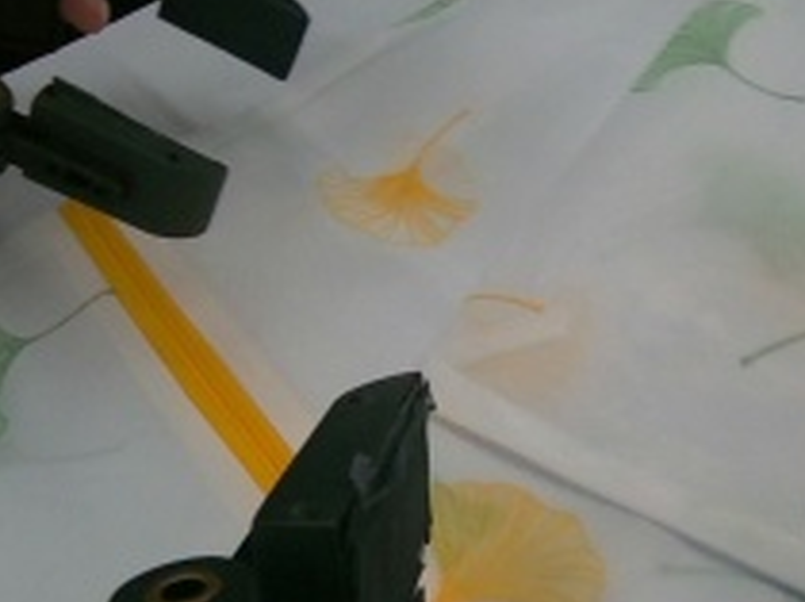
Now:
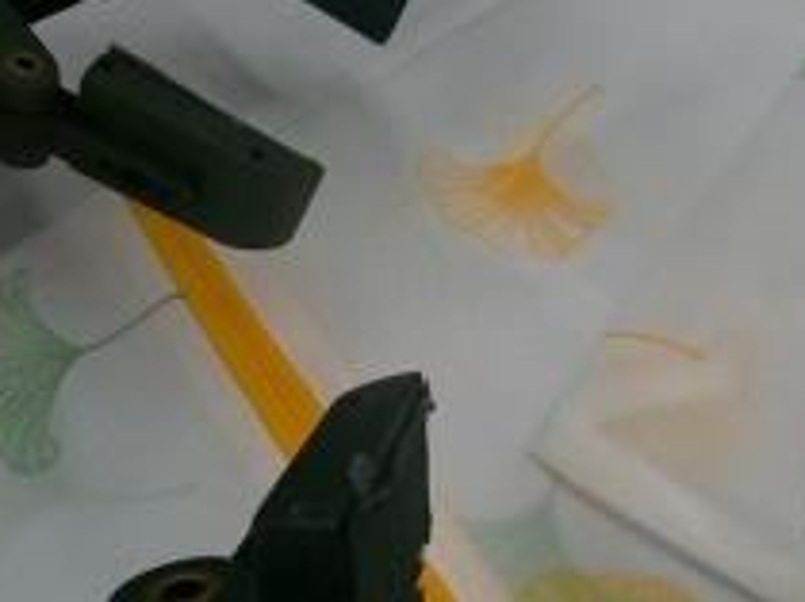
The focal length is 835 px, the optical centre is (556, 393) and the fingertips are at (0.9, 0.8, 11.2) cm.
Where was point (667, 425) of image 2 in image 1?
[513, 364]
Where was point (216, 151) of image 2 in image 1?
[141, 156]
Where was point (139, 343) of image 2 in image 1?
[76, 332]
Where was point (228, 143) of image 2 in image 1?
[150, 150]
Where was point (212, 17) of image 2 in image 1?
[143, 70]
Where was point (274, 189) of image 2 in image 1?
[188, 185]
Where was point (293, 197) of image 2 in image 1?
[204, 191]
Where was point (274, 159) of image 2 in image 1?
[187, 161]
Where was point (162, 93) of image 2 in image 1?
[96, 113]
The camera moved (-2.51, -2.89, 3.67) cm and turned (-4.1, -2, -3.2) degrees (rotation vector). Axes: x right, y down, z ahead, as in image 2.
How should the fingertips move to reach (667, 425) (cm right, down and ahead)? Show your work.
Same point in image 1: (513, 364)
Lens distortion: small
Without the rotation = (513, 364) rotated by (4.1, 2, 3.2) degrees = (545, 302)
Parallax in y = 302 - 425 = -123 px
Pixels from centre = 302 - 393 = -91 px
Depth = (focal length * move down - pixels from centre * move ahead) / parallax = (835 * (-2.89) - (-91) * 3.67) / (-123) = (-2413.15 - (-333.97)) / (-123) = -2079.18 / (-123) = 16.9 cm
Right of the camera = (x - centre x) * depth / focal length = (667 - 556) * 16.9 / 835 = 2.2 cm
Down from the camera = (y - centre y) * depth / focal length = (425 - 393) * 16.9 / 835 = 0.6 cm
From the fingertips = (right, down, depth) - fingertips = (2.2, 0.6, 16.9) - (0.9, 0.8, 11.2) = (1.3, -0.2, 5.7) cm
Would the fingertips close on that exact spot? no
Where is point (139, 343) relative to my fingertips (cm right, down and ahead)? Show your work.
Same point in image 1: (76, 332)
Lens distortion: small
Without the rotation = (76, 332) rotated by (4.1, 2, 3.2) degrees = (116, 248)
Parallax in y = 248 - 343 = -95 px
Pixels from centre = 248 - 393 = -145 px
Depth = (focal length * move down - pixels from centre * move ahead) / parallax = (835 * (-2.89) - (-145) * 3.67) / (-95) = (-2413.15 - (-532.15)) / (-95) = -1881 / (-95) = 19.8 cm
Right of the camera = (x - centre x) * depth / focal length = (139 - 556) * 19.8 / 835 = -9.9 cm
Down from the camera = (y - centre y) * depth / focal length = (343 - 393) * 19.8 / 835 = -1.2 cm
From the fingertips = (right, down, depth) - fingertips = (-9.9, -1.2, 19.8) - (0.9, 0.8, 11.2) = (-10.8, -2.0, 8.6) cm
Would the fingertips close on that exact spot? no
